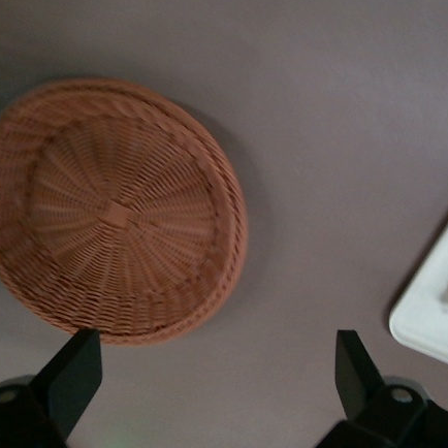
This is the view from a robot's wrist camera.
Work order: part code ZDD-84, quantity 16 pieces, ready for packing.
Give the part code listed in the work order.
The part code is ZDD-84.
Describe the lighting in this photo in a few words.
Dim, with soft shadows
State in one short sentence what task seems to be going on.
A gripper is held open above a surface, perhaps about to pick something up or put something down.
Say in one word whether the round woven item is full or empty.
Empty
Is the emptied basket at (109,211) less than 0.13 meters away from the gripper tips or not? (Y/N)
N
